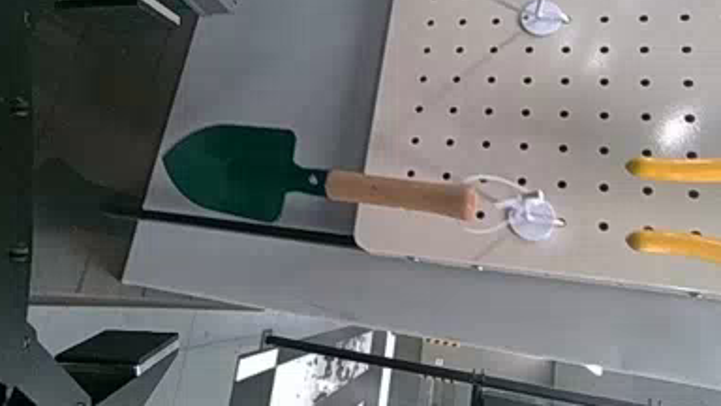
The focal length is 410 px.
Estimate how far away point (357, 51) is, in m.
0.424
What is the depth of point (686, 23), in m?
0.318
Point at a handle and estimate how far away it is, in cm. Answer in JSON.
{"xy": [445, 200], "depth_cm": 21.9}
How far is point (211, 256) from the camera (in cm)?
40.2
